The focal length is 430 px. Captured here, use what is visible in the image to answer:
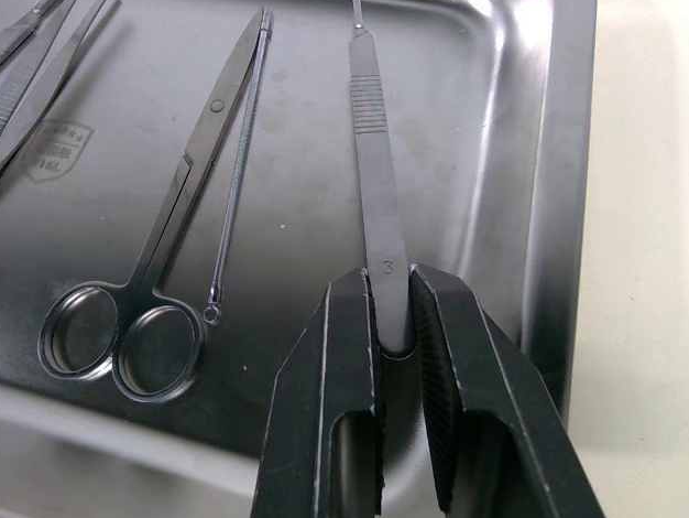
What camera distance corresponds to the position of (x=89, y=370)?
0.349 feet

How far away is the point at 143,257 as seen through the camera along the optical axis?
0.119 meters

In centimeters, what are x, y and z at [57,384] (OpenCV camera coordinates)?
(-7.1, 3.1, 10.6)

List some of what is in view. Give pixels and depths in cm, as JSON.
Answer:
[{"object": "flat scalpel handle", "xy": [371, 159], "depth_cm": 12.3}, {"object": "thin probe", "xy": [241, 159], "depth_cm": 13.0}]

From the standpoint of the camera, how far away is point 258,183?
0.127m

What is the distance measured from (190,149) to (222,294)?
0.050 meters

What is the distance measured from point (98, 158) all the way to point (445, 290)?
0.387ft

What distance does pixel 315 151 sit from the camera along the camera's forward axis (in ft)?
0.426

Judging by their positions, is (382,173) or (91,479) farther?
(382,173)

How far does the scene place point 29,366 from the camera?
108 millimetres

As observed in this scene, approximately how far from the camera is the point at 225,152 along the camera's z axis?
13.2 centimetres

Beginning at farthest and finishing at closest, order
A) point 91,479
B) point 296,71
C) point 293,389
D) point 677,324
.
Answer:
point 296,71 > point 677,324 > point 91,479 > point 293,389

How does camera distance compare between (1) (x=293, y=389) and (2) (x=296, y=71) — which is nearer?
(1) (x=293, y=389)

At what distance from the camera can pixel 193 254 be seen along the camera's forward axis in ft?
0.389

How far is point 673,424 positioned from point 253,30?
6.81 inches

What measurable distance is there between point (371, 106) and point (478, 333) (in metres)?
0.088

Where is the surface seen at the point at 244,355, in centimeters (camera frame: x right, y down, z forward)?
(-2.4, 2.4, 10.6)

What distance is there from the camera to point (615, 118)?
0.474 feet
